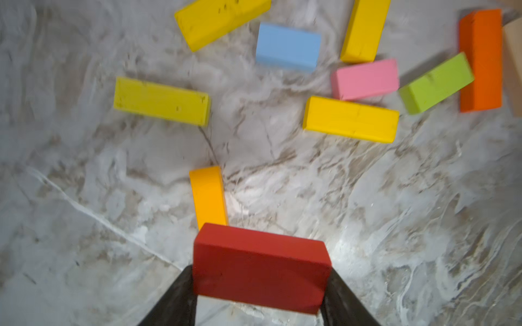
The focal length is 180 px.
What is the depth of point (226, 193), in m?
0.203
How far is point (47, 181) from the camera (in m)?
0.198
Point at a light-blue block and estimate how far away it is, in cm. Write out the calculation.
Location: (288, 46)
Opposite edges: (257, 42), (318, 53)
Size in pixels = √((318 − 257)² + (53 − 42)²) = 62 px
True size ≈ 6.2 cm
Depth = focal length × true size / size in pixels = 180 × 6.2 / 62 = 18.0 cm
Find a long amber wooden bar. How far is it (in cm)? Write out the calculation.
Location: (208, 194)
Opposite edges: (193, 200), (224, 195)
Size in pixels = √((224 − 193)² + (200 − 195)²) = 31 px
True size ≈ 3.2 cm
Depth = focal length × true size / size in pixels = 180 × 3.2 / 31 = 18.6 cm
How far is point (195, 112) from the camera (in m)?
0.183
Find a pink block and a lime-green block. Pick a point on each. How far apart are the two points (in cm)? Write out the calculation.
Pink block: pixel (365, 79), depth ≈ 18.6 cm
Lime-green block: pixel (436, 83), depth ≈ 18.9 cm
Gap in the image plane ≈ 7.5 cm
Depth gap = 18.9 − 18.6 = 0.3 cm
Distance = √(gap in the image plane² + depth gap²) = √(7.5² + 0.3²) = 7.5 cm
